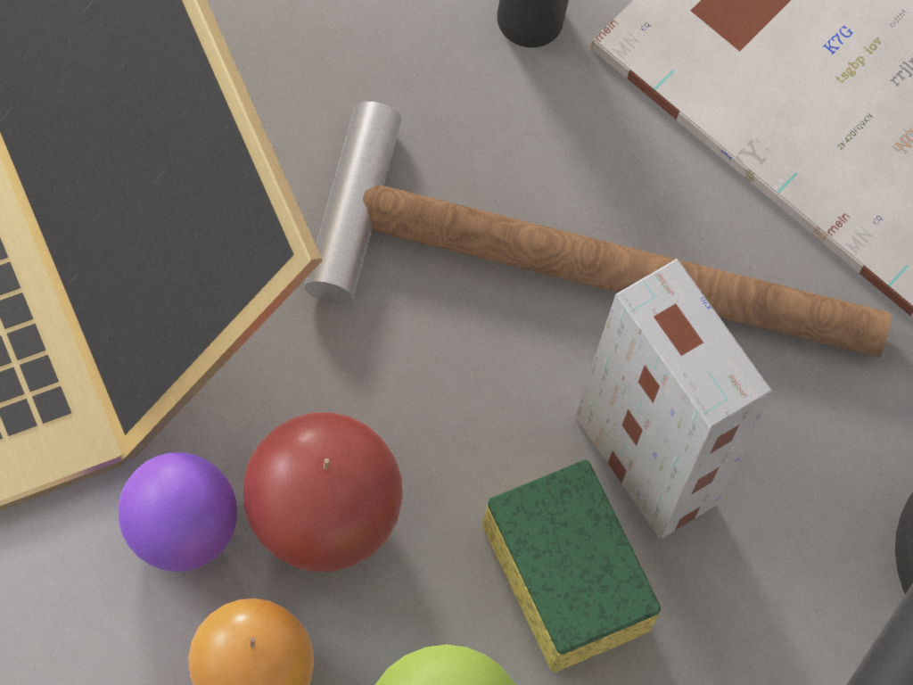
Say the depth of the sponge at <570, 565>.
Answer: 1.57 meters.
Is the box at <670, 398> or is the surface at <483, 55> the farther one from the camera?
Answer: The surface at <483, 55>.
Find the distance between the ball at <177, 512> and the camera.
Answer: 1.55 meters.
